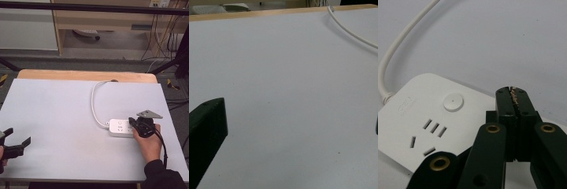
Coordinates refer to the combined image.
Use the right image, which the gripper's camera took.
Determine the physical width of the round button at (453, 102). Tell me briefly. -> Looks like 1.4 centimeters.
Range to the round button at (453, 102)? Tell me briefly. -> Looks like 11.8 centimeters.
